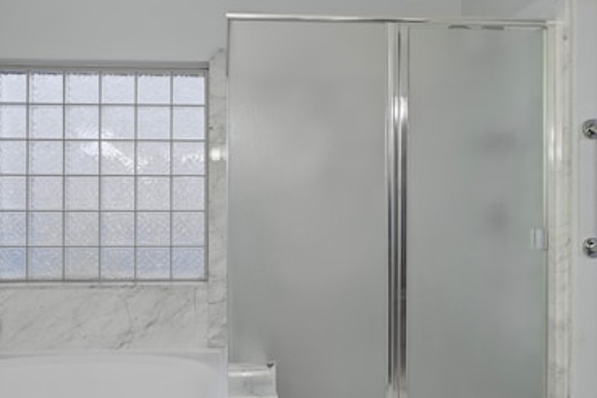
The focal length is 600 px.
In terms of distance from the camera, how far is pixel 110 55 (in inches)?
124

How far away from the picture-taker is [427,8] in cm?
337

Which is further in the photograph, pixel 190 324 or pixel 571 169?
pixel 190 324

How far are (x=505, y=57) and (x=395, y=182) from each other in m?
0.65

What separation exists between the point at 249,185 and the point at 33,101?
1701mm

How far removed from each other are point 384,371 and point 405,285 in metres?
0.34

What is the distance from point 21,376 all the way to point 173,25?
1.92 metres

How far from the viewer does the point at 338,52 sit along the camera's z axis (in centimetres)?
228

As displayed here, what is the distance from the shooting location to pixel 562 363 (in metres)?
2.28

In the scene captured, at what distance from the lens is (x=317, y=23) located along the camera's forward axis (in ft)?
7.46

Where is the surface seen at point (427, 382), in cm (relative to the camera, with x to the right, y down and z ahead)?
(50, 71, 228)

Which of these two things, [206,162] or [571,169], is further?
[206,162]

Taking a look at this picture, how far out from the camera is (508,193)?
235 centimetres

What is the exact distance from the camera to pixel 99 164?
128 inches

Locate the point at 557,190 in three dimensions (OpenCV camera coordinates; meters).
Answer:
(0.99, -0.03, 2.34)

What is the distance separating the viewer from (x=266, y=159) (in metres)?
2.24

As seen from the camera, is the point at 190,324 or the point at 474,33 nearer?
the point at 474,33

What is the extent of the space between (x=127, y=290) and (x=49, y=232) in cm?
57

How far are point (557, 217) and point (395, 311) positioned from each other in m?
0.72

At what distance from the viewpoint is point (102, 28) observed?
10.3 feet

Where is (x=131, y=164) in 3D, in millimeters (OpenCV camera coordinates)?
(-917, -189, 3273)
